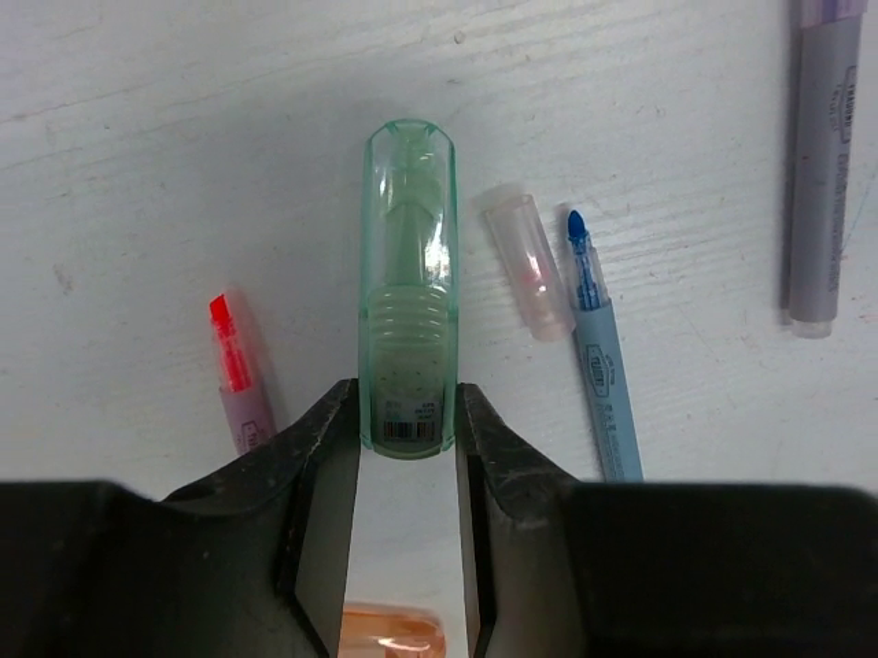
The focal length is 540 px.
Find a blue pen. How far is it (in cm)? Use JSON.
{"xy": [596, 321], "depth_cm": 14.8}
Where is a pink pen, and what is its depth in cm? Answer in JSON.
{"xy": [242, 394], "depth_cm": 15.3}
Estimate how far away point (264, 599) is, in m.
0.062
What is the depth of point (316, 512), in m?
0.082
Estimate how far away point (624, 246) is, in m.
0.148
